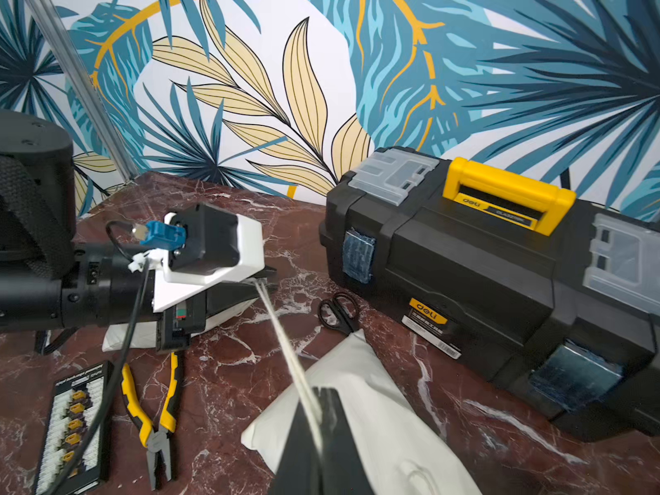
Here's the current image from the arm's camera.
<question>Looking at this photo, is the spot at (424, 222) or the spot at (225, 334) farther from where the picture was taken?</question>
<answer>the spot at (225, 334)</answer>
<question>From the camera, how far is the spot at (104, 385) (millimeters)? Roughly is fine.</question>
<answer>371 mm</answer>
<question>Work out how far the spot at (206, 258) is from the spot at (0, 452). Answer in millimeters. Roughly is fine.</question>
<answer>458 mm</answer>
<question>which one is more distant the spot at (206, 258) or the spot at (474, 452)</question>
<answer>the spot at (474, 452)</answer>
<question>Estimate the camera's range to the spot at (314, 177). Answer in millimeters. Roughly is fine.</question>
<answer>645 mm</answer>
